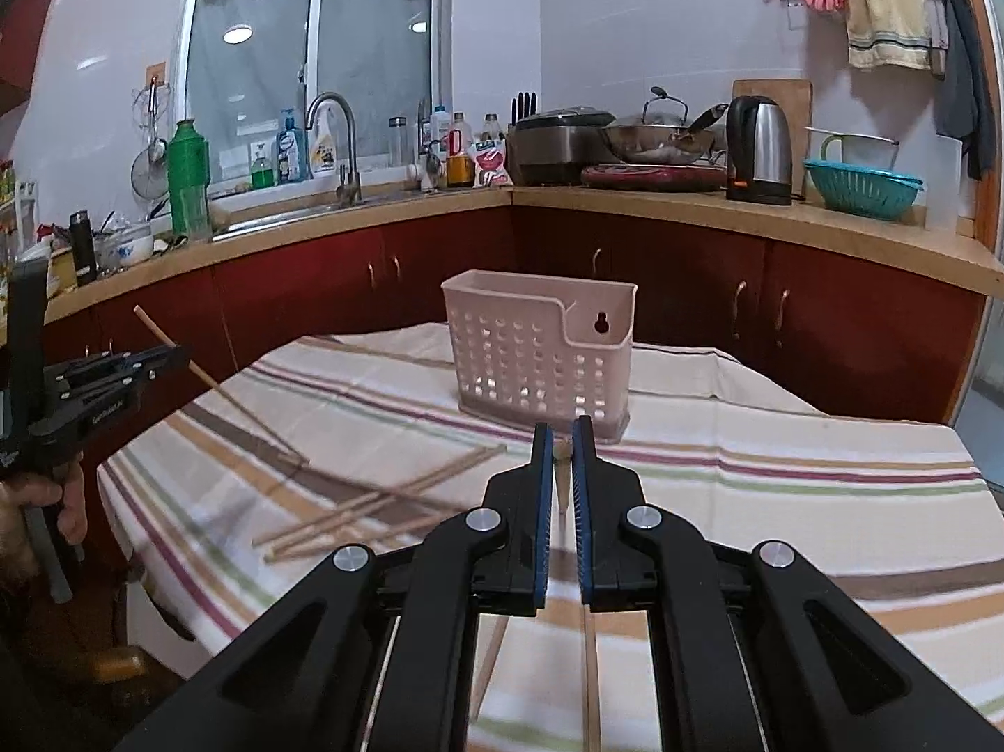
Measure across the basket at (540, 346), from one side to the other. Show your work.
Real span ~ 15.2 cm
Opposite edges: (528, 427), (541, 275)
Span in the image = sqrt((541 - 528)**2 + (427 - 275)**2) = 153 px
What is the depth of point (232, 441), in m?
0.379
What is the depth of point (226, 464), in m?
0.342
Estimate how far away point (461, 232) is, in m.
1.046
